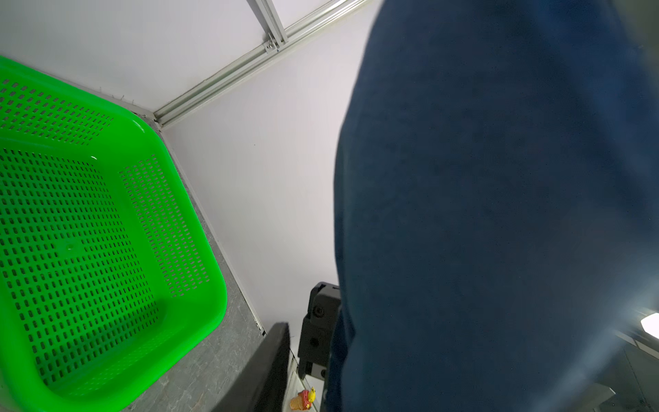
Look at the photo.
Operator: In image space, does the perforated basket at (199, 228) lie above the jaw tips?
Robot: yes
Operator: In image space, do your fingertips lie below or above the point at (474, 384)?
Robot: above
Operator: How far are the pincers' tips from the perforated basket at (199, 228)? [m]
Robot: about 0.408 metres
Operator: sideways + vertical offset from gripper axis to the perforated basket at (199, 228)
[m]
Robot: 0.239 metres left; 0.141 metres down
